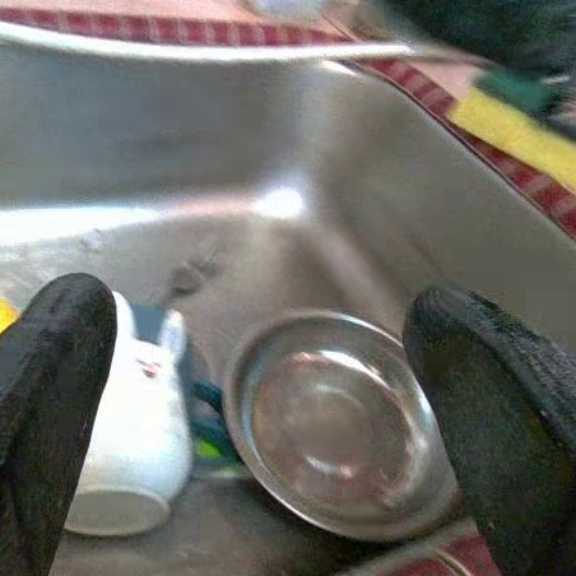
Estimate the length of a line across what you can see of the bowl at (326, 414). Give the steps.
Actual span ≈ 14.0 cm
Opposite edges: (280, 318), (387, 541)
Apparent span = √((387 − 280)² + (541 − 318)²) = 247 px
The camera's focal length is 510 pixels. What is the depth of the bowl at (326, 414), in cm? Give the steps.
Distance = focal length × actual span / apparent span = 510 × 14.0 / 247 = 28.9 cm
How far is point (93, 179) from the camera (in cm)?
37.8
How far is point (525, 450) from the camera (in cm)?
6.6
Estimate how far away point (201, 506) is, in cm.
27.5
